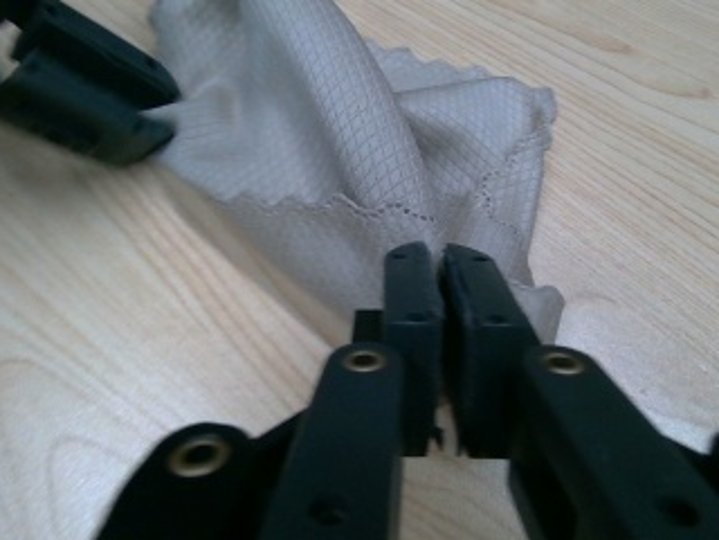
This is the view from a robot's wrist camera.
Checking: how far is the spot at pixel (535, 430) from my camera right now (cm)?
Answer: around 6.3 cm
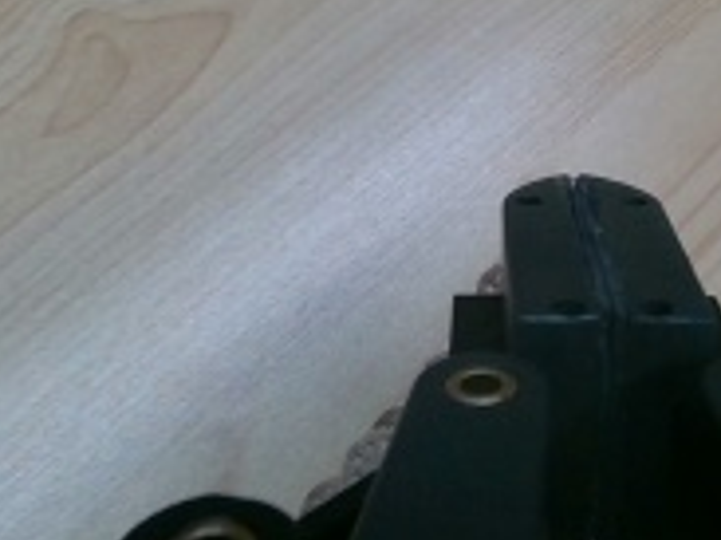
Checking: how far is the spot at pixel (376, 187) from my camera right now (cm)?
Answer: around 15.0 cm
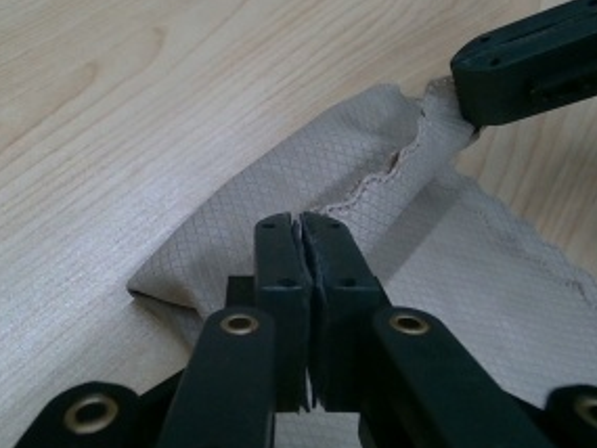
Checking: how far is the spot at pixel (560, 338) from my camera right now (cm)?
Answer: around 16.9 cm
